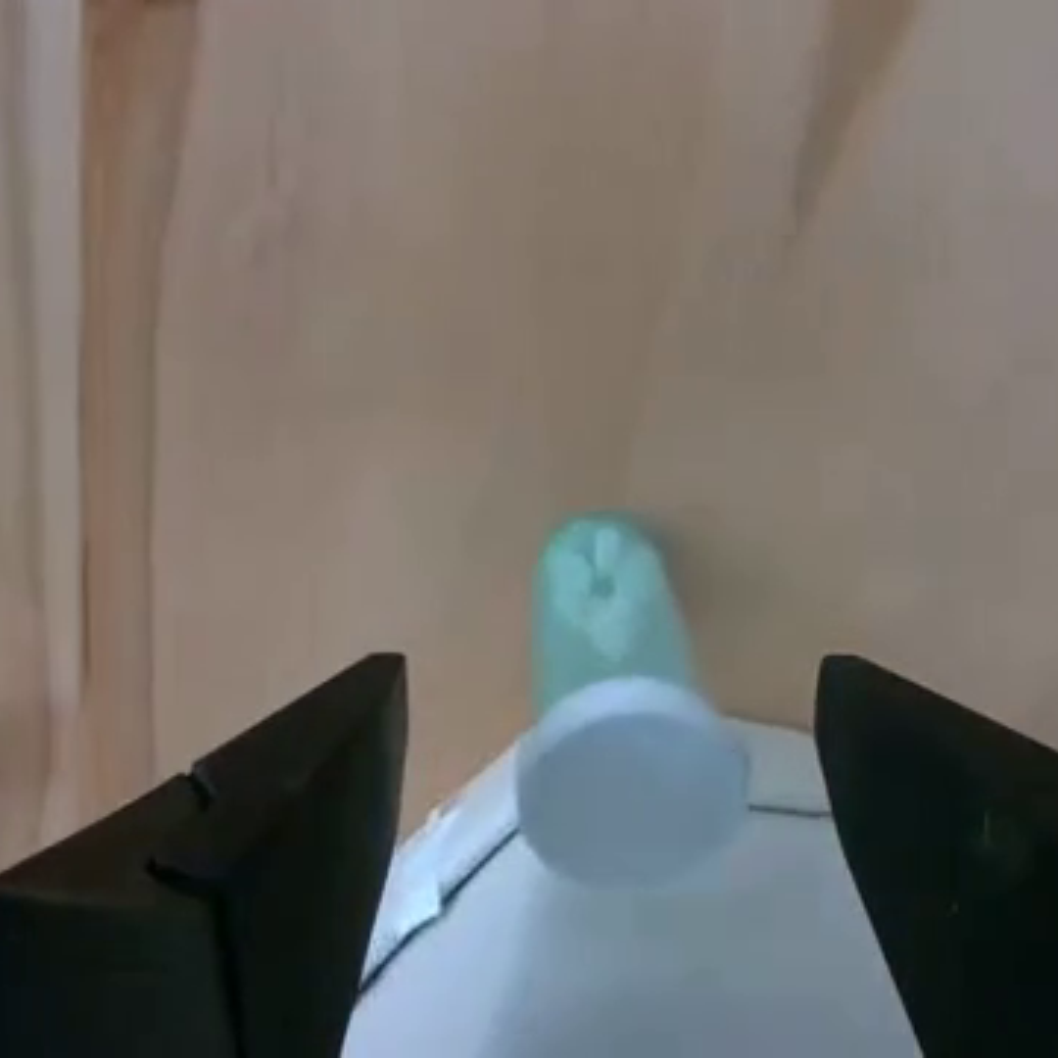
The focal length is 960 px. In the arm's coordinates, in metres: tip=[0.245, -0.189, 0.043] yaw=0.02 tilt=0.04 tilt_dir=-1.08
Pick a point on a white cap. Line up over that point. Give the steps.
White cap: pixel (633, 759)
Where the gripper would land: (595, 499)
Offset right in the image ≈ 0.002 m
Offset up in the image ≈ -0.015 m
Image right, in the arm's axes = (cos(yaw), sin(yaw)) = (cos(0.02), sin(0.02)) = (1.000, 0.020)
Image up, in the arm's axes = (-sin(yaw), cos(yaw)) = (-0.020, 1.000)
Move = offset right × image right + offset up × image up = 0.002 × (1.000, 0.020) + (-0.015) × (-0.020, 1.000) = (0.002, -0.015) m
Target = tip + move = (0.245, -0.189) + (0.002, -0.015) = (0.247, -0.204) m
Distance to move = √(0.002² + (-0.015)²) = 0.015 m
Lined up already (within 0.02 m)? 0.015 < 0.02, so yes
